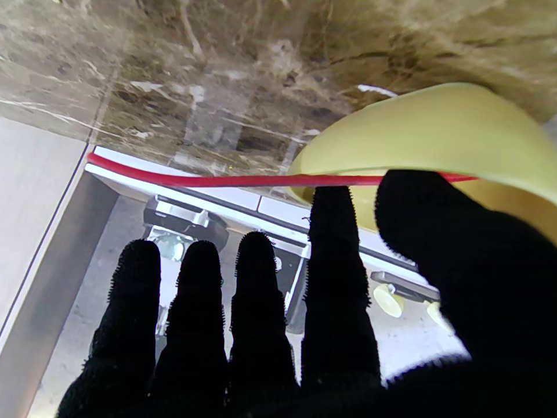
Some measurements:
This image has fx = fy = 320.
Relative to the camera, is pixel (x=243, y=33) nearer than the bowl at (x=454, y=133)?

Nope.

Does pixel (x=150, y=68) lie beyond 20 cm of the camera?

Nope.

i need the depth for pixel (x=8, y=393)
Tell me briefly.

Measured from the camera, pixel (x=8, y=393) is 34.7 cm away.

